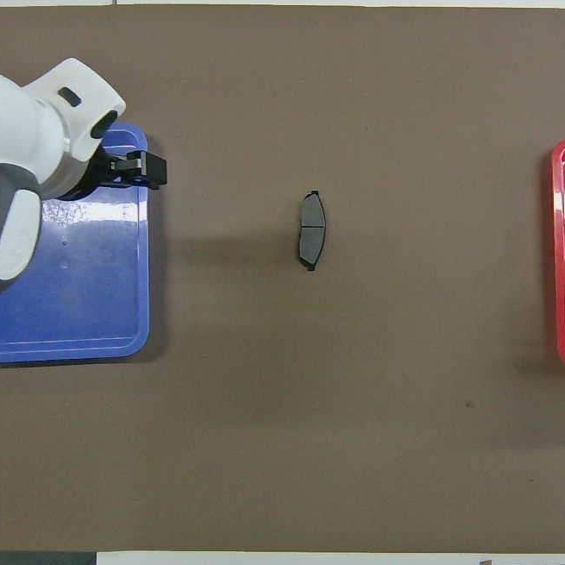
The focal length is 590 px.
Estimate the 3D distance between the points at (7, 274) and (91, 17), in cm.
61.2
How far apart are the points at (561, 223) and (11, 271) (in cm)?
67.9
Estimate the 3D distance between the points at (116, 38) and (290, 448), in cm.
66.0
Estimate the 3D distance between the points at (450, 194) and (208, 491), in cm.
54.2
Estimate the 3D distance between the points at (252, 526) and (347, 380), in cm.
23.6
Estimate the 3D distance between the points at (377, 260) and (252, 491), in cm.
36.5
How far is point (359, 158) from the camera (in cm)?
87.8
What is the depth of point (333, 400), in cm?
83.8
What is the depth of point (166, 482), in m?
0.821
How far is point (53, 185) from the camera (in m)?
0.513
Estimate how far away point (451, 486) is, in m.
0.819
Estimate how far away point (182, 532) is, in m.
0.813
